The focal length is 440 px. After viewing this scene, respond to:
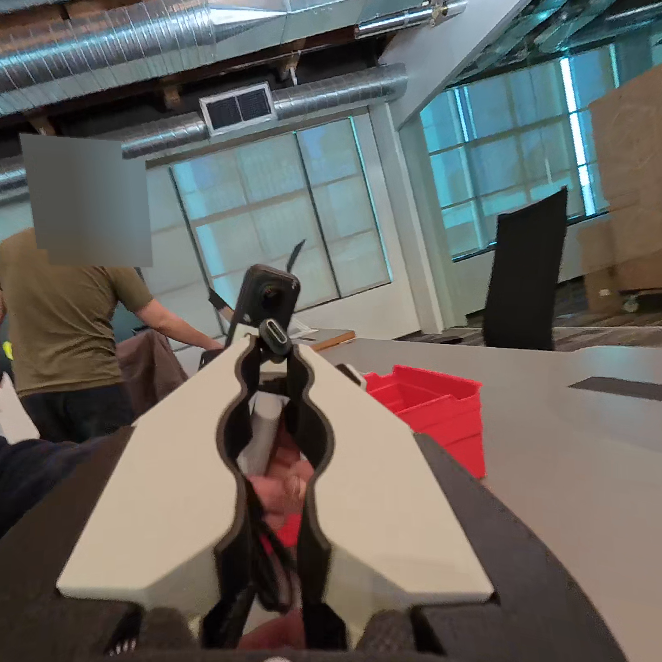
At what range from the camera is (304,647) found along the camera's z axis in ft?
0.836

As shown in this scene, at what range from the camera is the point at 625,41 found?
568.7cm

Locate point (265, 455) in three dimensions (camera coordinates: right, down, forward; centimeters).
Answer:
(-4.3, 8.1, 26.8)

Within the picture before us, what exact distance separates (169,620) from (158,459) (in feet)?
0.109

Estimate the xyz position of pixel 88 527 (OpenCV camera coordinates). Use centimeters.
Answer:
(-4.0, 3.3, 6.4)

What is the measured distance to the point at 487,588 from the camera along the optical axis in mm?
63

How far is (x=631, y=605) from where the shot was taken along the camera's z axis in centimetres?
26.9

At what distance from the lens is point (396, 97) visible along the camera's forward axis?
5308 millimetres

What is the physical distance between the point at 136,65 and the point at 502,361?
3.314 meters

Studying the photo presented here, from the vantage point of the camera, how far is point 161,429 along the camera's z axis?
0.288 ft

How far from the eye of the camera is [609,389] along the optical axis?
628mm

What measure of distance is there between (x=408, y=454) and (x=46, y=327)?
4.883ft

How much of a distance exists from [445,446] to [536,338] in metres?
0.909

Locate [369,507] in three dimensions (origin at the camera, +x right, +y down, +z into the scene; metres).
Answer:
(0.007, 0.032, 0.075)

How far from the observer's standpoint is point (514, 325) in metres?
1.377

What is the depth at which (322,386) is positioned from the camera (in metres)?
0.109
